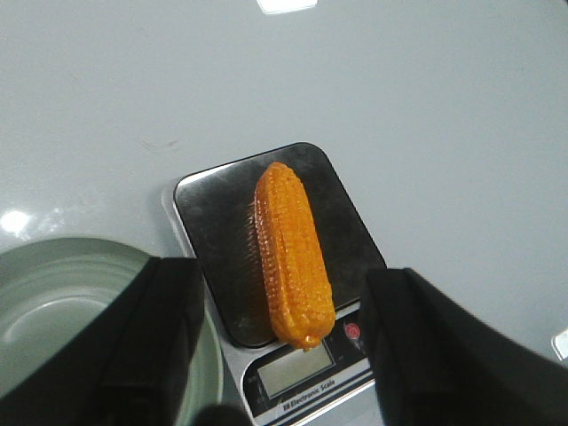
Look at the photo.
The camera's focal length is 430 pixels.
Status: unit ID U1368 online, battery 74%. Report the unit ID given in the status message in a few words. Unit ID U1368
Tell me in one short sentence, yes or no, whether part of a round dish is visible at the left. Yes, part of a round dish is visible at the left.
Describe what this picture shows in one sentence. An orange corn cob lies on a small digital scale on a pale surface, with part of a round green dish at the left and dark gripper fingers at the bottom.
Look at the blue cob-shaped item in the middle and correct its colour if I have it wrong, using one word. Orange
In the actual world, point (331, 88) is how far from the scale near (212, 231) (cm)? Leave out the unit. 22
